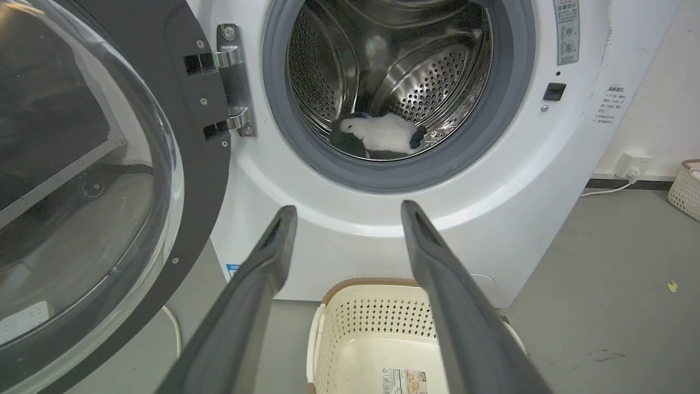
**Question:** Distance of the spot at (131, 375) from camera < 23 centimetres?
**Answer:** nope

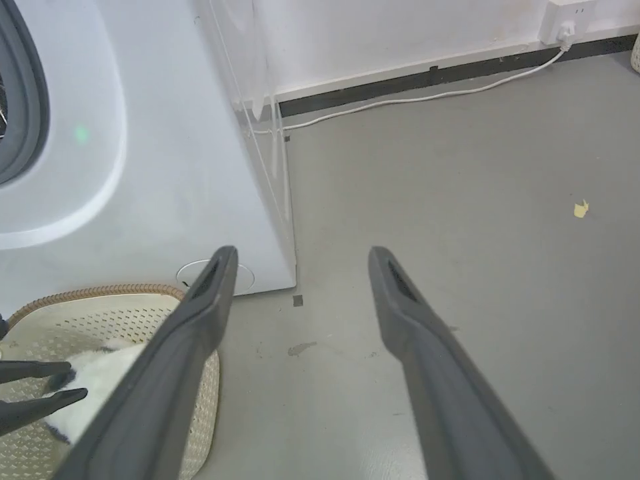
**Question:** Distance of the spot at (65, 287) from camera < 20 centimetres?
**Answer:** nope

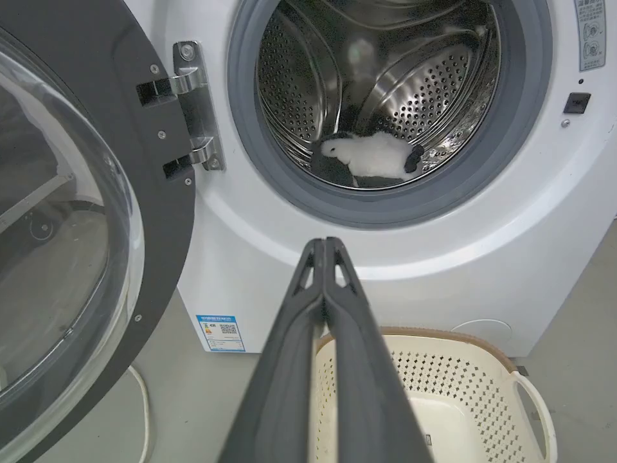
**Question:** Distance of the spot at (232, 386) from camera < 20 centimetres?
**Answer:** nope

